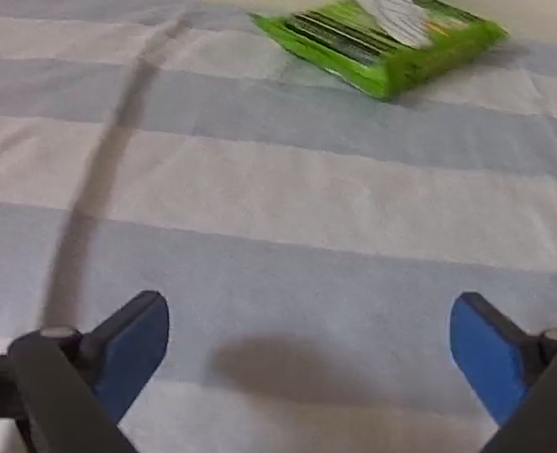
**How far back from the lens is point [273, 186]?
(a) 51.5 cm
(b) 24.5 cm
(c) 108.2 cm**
b

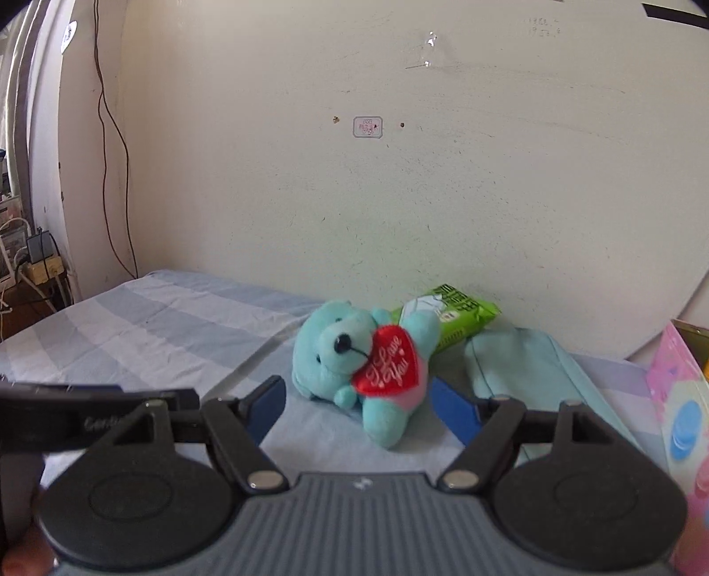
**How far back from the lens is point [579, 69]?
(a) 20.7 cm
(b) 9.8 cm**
a

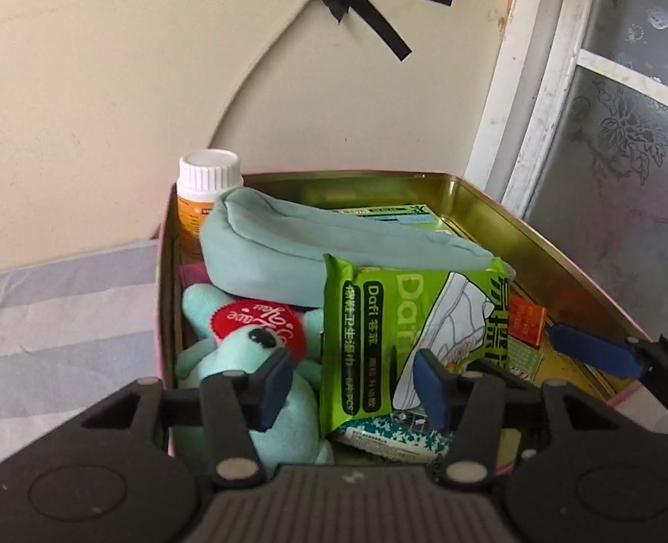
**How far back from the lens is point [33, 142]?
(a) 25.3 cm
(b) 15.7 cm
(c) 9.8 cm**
a

